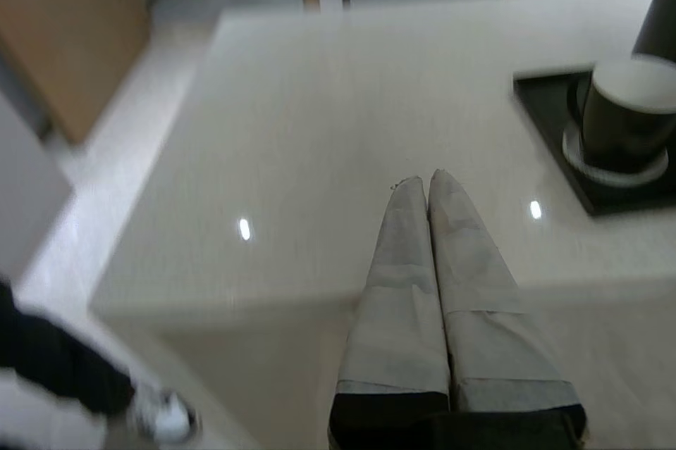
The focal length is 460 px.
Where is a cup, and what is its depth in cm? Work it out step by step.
Pixel: (645, 89)
Edges: (586, 163), (659, 57)
Size in pixels = √((659 - 586)² + (163 - 57)²) = 129 px
True size ≈ 11.6 cm
Distance = focal length × true size / size in pixels = 460 × 11.6 / 129 = 41.4 cm
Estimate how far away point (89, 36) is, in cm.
181.4
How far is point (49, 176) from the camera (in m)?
1.42
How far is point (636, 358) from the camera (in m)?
1.07
